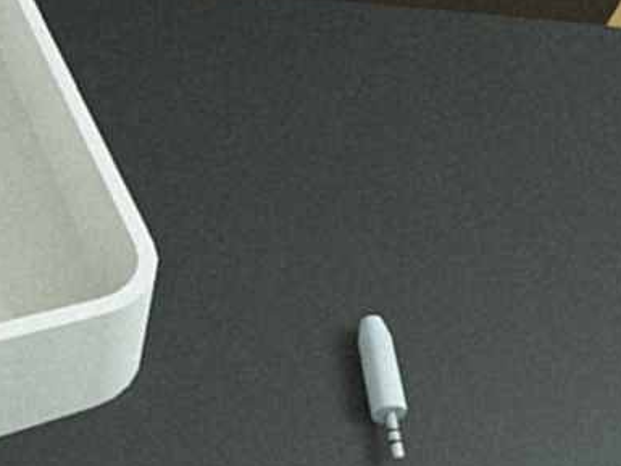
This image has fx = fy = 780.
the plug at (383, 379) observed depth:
0.230 metres.
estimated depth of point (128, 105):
0.300 metres.
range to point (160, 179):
0.278 metres.
